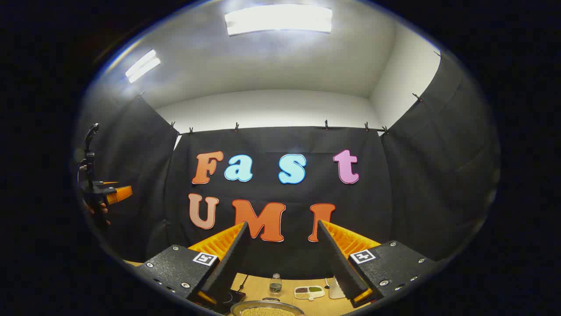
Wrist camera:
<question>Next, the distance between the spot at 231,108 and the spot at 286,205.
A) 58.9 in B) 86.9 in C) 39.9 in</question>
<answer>A</answer>
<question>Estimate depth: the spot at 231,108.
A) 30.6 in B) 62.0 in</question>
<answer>B</answer>
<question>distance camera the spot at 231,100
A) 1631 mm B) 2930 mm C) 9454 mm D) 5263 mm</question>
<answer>A</answer>
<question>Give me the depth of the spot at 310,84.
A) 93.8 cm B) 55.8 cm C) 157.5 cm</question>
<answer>C</answer>
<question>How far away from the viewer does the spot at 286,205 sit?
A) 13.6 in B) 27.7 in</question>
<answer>B</answer>
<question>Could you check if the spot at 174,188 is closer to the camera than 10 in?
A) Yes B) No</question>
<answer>B</answer>
